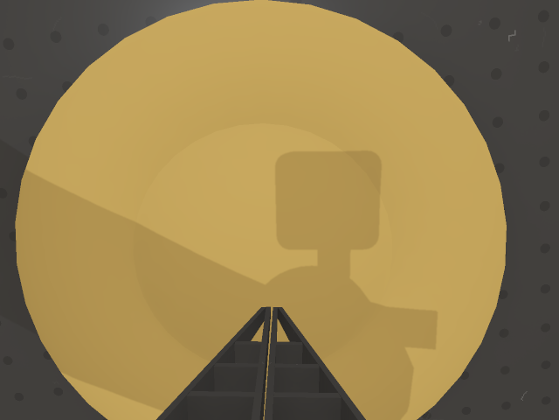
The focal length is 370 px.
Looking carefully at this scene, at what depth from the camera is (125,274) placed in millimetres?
175

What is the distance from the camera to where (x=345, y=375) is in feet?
0.60

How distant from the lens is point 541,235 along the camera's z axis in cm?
17.8

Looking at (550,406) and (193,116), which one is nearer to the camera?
(193,116)

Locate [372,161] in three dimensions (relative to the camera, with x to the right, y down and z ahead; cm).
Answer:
(4.1, -2.1, 16.5)

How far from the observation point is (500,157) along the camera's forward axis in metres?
0.17

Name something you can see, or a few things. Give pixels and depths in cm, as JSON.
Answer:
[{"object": "plate", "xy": [260, 210], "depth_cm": 17.1}]

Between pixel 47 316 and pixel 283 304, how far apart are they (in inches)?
4.19

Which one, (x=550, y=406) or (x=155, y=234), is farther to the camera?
(x=550, y=406)

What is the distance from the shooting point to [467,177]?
158 millimetres

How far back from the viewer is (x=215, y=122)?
162mm

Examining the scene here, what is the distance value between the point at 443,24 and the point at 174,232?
149 mm

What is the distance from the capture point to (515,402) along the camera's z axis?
0.20 metres

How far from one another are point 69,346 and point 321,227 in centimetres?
12.7

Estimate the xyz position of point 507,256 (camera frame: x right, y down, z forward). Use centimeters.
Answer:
(11.0, 2.2, 18.0)

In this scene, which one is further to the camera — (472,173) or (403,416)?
(403,416)

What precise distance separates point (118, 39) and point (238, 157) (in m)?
0.07

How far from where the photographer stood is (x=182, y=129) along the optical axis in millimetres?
162
